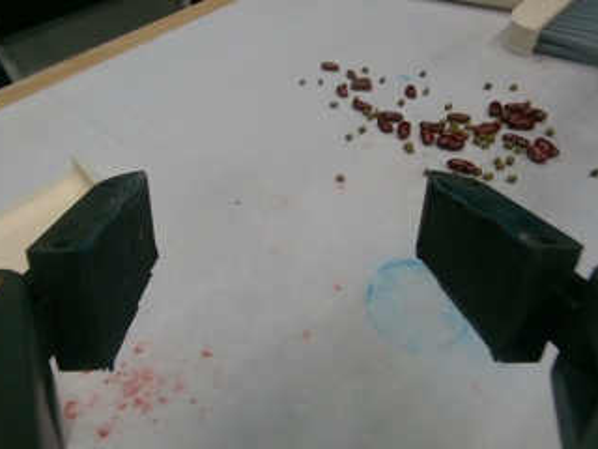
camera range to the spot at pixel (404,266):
0.205 m
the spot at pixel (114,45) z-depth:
0.475 m
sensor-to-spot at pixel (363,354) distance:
0.175 m
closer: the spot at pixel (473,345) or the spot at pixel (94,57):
the spot at pixel (473,345)
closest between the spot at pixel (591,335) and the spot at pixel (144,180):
the spot at pixel (591,335)
